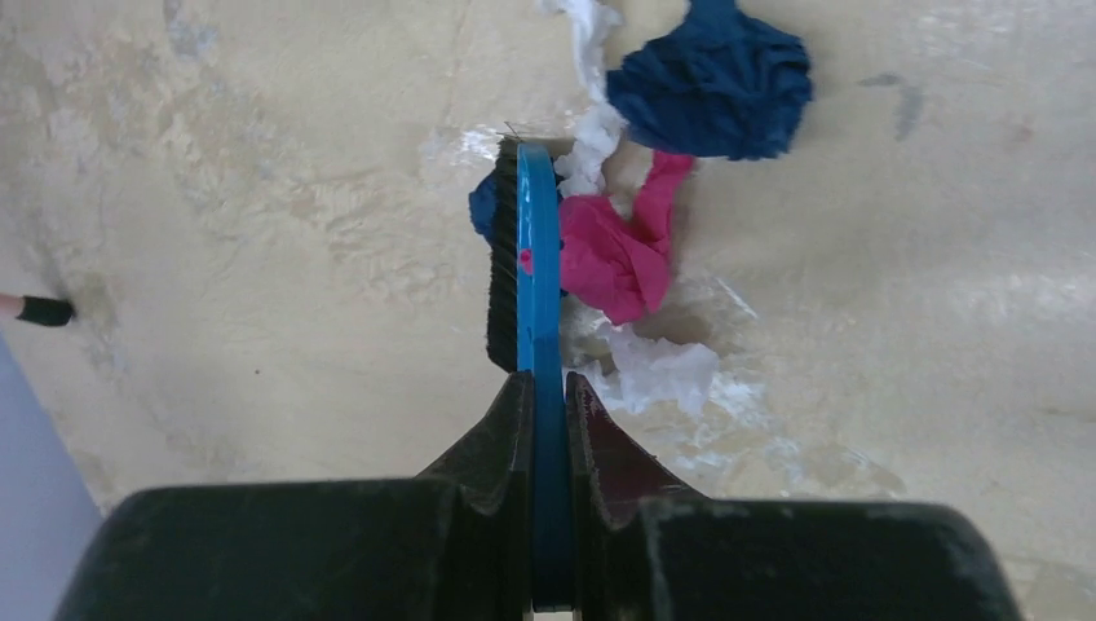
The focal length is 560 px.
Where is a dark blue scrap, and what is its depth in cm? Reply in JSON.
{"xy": [710, 91], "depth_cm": 15.8}
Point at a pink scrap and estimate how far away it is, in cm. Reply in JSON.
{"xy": [614, 255], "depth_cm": 19.0}
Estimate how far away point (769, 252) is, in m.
0.186
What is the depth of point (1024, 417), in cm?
17.3
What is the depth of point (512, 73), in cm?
19.9
